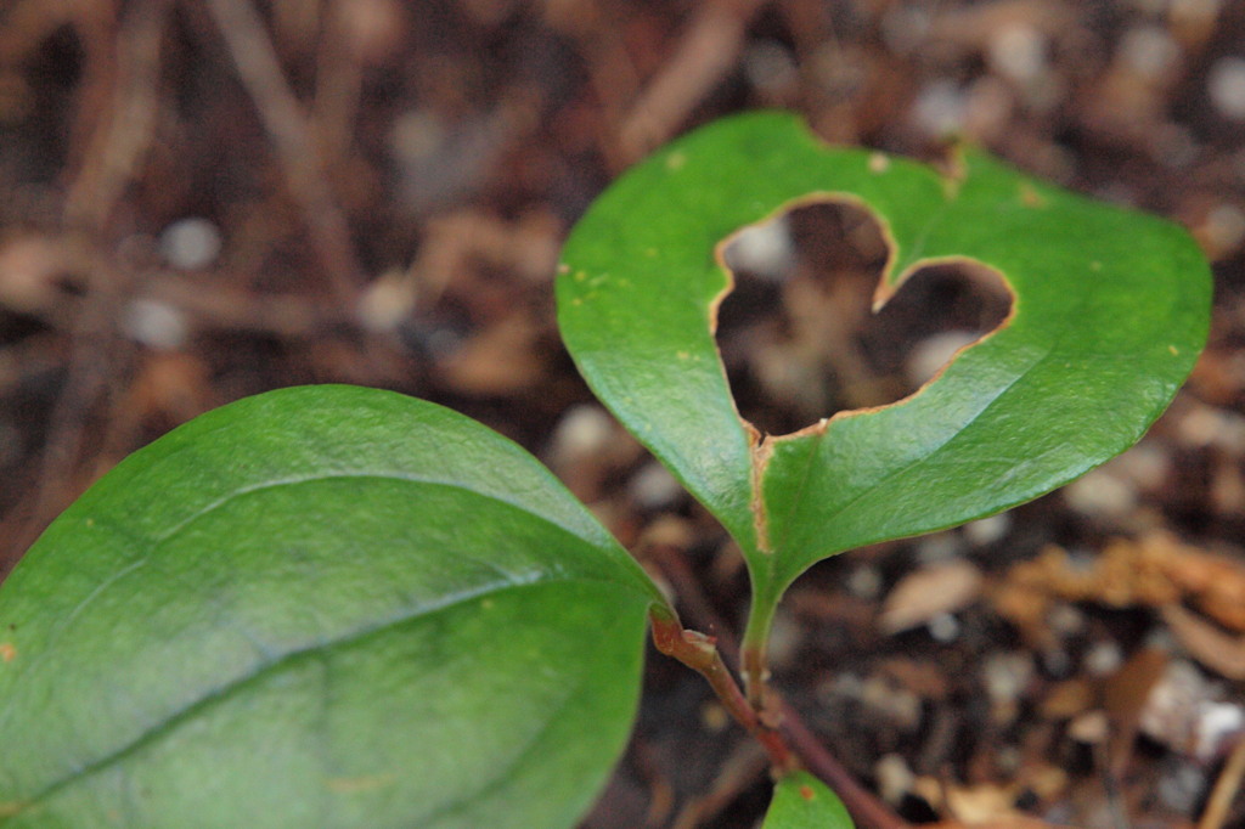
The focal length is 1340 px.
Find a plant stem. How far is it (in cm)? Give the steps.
Pixel: (719, 681)
Endpoints: (654, 608), (794, 768)
Apparent span = √((794 - 654)² + (768 - 608)²) = 213 px
Real span ≈ 1.3 cm
Distance = focal length · real span / apparent span = 1340 · 1.3 / 213 = 8.2 cm
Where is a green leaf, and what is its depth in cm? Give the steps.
Pixel: (922, 441)
Endpoints: (563, 321), (1195, 356)
Apparent span = √((1195 - 563)² + (356 - 321)²) = 633 px
Real span ≈ 4.0 cm
Distance = focal length · real span / apparent span = 1340 · 4.0 / 633 = 8.5 cm
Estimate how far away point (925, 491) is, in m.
0.080
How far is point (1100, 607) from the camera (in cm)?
10.6
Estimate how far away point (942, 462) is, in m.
0.081
